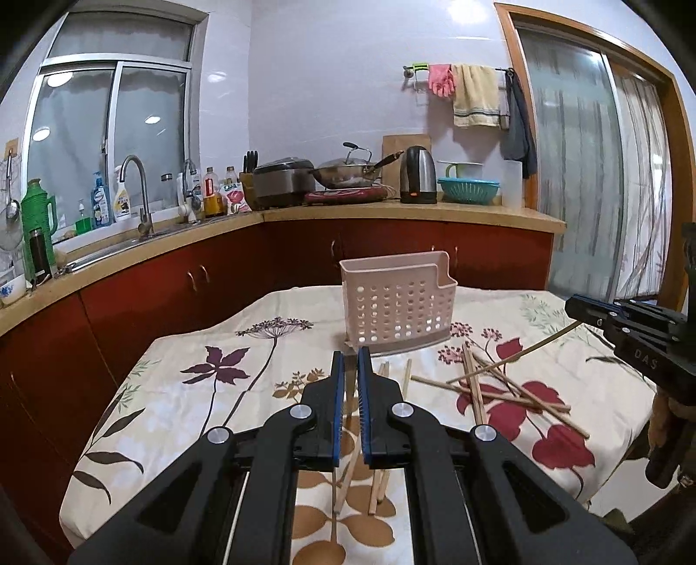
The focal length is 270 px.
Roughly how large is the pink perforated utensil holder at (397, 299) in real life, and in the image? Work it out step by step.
Real span ≈ 15.9 cm
Edges: (396, 255), (405, 350)
Apparent span = √((405 - 396)² + (350 - 255)²) = 95 px
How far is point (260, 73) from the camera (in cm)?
132.8
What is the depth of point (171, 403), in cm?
31.2
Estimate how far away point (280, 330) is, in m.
0.51
